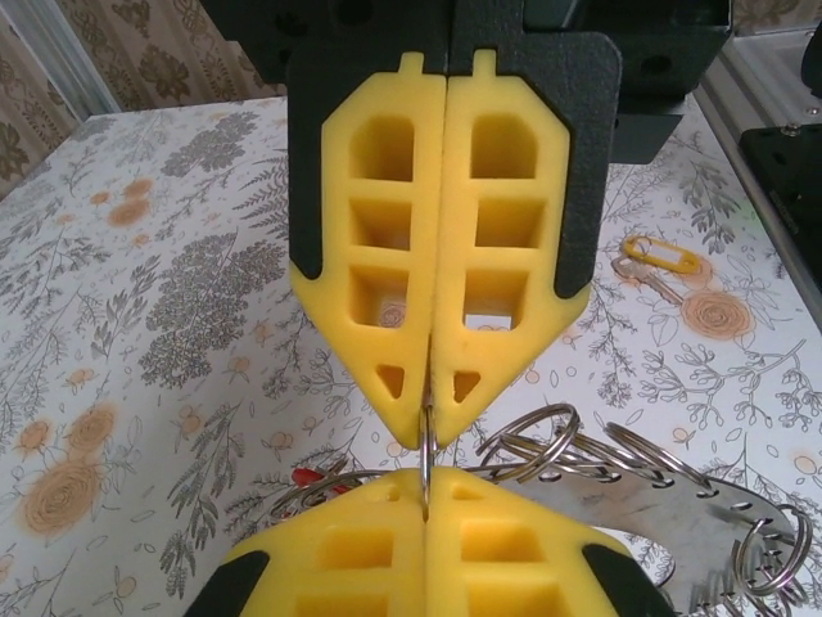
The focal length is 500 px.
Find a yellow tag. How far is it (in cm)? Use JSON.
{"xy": [646, 250], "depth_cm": 34.5}
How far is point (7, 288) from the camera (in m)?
0.42
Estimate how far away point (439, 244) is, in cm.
8.1
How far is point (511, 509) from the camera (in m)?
0.07
